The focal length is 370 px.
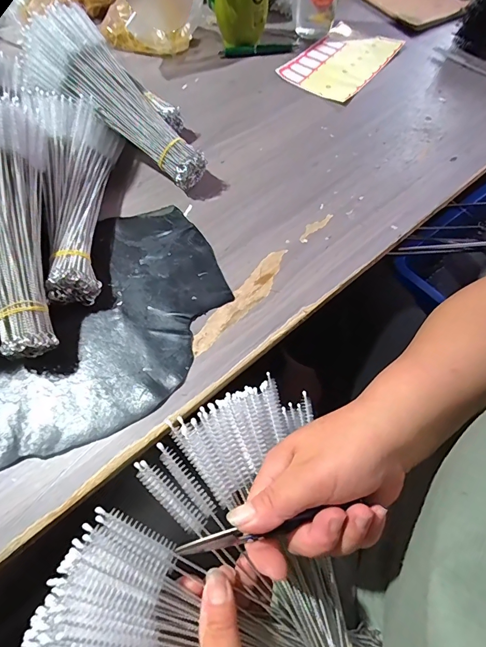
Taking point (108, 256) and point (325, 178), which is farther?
point (325, 178)

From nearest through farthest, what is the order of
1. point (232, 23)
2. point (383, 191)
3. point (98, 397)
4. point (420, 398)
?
point (420, 398) → point (98, 397) → point (383, 191) → point (232, 23)

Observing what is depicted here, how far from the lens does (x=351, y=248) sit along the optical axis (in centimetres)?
40.0

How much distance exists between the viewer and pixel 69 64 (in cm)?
40.1

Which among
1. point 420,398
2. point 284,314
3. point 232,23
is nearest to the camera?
point 420,398

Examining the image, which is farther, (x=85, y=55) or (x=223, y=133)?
(x=223, y=133)

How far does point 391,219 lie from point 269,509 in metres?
0.343

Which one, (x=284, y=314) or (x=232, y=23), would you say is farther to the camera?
(x=232, y=23)

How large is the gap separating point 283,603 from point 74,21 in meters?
0.582

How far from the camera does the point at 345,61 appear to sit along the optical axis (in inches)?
21.57

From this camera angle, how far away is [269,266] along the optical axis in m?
0.391

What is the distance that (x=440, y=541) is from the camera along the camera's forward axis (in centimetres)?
18.0

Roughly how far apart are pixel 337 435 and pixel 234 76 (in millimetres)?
529

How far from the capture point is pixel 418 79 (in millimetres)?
539

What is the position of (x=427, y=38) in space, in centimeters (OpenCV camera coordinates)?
(30.0, -46.4, 58.2)

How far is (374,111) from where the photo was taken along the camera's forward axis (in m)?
0.494

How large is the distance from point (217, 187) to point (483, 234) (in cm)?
40.5

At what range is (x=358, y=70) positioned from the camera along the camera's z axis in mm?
538

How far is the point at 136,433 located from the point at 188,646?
0.148 meters

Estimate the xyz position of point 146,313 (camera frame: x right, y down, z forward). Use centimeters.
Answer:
(-9.5, -1.0, 36.6)

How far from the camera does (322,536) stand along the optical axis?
0.714 ft

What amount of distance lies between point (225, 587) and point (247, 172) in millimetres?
418

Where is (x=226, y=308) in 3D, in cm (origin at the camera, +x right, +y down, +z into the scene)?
(-1.7, -1.6, 37.1)
